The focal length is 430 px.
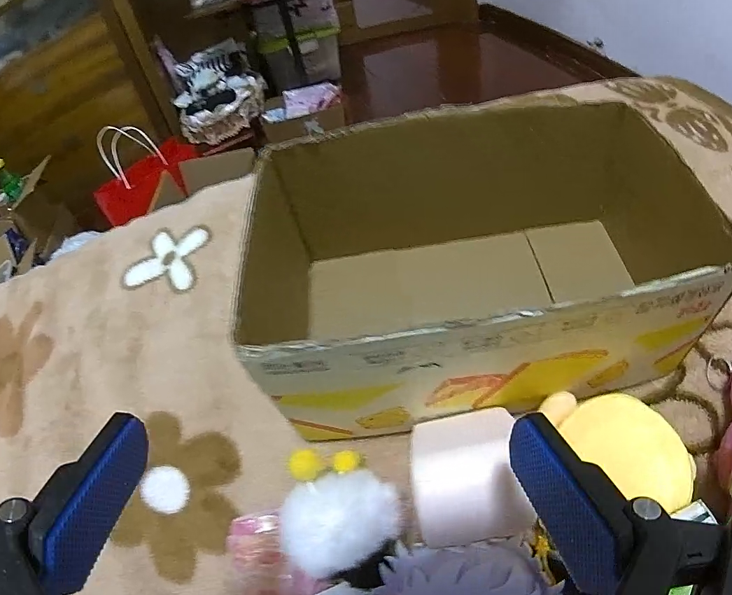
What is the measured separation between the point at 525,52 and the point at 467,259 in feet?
5.865

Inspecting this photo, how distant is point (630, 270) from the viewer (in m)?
0.271

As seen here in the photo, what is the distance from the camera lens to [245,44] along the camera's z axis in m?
1.281

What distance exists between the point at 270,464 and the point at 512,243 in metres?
0.228

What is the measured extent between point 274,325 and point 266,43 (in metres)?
1.411

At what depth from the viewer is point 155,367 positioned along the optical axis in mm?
296

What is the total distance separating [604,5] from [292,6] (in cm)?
112.8

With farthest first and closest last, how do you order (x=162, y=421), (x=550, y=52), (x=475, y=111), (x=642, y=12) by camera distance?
1. (x=550, y=52)
2. (x=642, y=12)
3. (x=162, y=421)
4. (x=475, y=111)

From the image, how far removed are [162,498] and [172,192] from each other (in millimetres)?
697

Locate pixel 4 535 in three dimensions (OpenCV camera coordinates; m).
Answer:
(-0.062, 0.043, 0.047)

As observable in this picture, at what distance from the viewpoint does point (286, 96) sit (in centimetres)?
120.8

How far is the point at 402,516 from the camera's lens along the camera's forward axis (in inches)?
8.42

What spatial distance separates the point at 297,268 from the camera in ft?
0.935

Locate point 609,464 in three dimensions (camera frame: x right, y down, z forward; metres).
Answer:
(0.118, 0.079, 0.172)

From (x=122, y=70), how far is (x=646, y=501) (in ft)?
4.663

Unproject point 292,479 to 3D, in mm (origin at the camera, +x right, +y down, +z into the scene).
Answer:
(-41, 107, 235)

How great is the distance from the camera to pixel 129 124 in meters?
1.143

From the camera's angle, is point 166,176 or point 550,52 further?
point 550,52

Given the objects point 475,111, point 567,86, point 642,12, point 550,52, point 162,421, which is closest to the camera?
point 475,111

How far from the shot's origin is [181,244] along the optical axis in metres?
0.377

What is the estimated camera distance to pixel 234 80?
1.119 metres

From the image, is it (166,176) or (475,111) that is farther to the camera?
(166,176)

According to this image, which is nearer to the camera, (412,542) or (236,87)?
(412,542)
